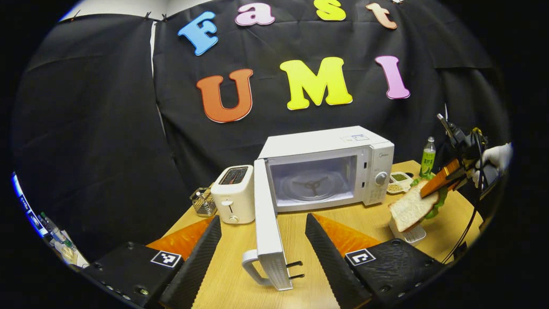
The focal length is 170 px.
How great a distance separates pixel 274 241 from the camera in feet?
0.570

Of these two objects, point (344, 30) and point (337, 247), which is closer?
point (337, 247)

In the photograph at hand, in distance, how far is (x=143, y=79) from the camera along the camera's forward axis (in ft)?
2.030

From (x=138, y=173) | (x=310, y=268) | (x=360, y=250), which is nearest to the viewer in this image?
(x=360, y=250)

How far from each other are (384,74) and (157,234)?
5.383ft

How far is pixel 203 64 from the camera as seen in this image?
0.731 metres

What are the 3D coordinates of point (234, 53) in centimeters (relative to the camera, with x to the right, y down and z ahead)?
(-20.4, -59.9, 72.3)

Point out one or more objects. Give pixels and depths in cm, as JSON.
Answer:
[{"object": "white microwave oven", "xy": [323, 166], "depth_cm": 65.3}, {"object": "white toaster", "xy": [233, 193], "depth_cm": 47.1}]

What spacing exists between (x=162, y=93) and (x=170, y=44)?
364mm

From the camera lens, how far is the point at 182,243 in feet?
0.300

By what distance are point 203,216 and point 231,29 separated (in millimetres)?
1059

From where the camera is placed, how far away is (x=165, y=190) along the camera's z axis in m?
0.784

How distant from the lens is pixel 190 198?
551 mm

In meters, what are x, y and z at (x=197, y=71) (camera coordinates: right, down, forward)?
(-0.414, -0.503, 0.739)

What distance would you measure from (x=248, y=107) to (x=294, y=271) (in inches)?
30.98

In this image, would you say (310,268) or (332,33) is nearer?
(310,268)

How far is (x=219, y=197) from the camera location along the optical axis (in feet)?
1.553

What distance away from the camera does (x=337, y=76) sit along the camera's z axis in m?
0.756
